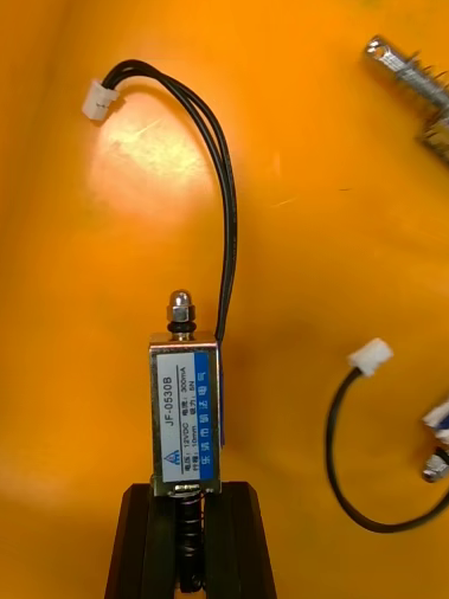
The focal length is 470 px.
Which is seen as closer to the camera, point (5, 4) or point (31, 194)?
point (5, 4)

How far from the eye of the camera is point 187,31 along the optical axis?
0.353 ft

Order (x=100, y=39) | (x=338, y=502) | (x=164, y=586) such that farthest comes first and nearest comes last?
(x=338, y=502), (x=100, y=39), (x=164, y=586)

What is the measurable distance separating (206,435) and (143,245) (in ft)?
0.157

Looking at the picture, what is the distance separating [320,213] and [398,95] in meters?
0.034

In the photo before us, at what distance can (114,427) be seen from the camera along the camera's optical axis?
0.120 meters

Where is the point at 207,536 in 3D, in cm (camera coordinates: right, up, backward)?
(-0.3, -4.4, -8.7)

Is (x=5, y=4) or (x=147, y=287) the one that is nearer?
(x=5, y=4)

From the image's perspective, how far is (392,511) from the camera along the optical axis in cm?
12.9

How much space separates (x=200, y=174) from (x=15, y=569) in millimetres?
116

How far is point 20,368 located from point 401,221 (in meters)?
0.103

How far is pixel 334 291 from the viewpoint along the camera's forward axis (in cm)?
11.9

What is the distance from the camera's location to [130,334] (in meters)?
0.117

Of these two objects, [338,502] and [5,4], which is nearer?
[5,4]

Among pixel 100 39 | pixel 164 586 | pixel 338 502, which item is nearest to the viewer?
pixel 164 586

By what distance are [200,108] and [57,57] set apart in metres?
0.037

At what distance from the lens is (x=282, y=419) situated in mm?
123

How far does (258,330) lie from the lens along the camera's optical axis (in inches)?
4.70

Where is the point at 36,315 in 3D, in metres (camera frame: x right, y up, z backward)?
(-0.048, -0.004, -0.115)

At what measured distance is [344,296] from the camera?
12.0 cm

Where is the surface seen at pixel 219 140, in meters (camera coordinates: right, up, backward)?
(-0.001, 0.038, -0.110)

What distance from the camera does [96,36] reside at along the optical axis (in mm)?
106

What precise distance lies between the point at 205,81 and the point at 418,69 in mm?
48
